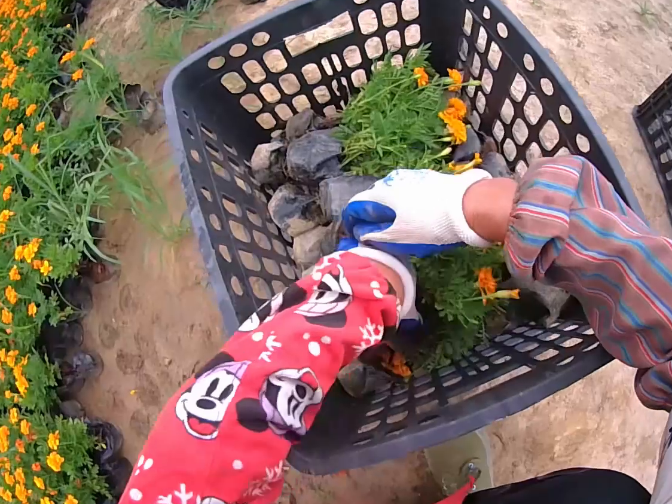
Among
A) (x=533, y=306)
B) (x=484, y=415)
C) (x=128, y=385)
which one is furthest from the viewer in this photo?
(x=128, y=385)

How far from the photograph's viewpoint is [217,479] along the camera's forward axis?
168 mm

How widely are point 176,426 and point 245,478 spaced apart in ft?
0.165

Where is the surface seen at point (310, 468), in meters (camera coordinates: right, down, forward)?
(-0.022, 0.171, 0.255)

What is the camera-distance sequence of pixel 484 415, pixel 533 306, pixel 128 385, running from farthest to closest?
pixel 128 385
pixel 533 306
pixel 484 415

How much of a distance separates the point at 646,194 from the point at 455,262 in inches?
17.70

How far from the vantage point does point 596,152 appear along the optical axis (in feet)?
0.833

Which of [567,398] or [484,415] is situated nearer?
[484,415]

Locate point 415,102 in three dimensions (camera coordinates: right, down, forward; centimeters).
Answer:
(9.8, -19.5, 43.8)

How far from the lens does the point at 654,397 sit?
0.156m

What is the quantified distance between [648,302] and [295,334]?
22.9 cm

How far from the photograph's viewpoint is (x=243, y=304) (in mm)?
310

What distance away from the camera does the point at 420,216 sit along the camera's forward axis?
260 millimetres

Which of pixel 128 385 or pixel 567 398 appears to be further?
pixel 128 385

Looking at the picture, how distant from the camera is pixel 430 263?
35.9cm

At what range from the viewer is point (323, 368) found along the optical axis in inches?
9.53

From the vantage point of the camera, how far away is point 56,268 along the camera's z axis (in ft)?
1.651

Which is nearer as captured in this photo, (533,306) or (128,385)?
(533,306)

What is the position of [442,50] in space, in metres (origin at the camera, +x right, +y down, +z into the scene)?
(0.142, -0.289, 0.443)

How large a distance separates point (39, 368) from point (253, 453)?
62.9cm

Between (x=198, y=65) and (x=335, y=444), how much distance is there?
413 mm

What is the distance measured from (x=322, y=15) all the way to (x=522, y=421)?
611mm

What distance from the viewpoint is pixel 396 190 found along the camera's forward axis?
27.7cm
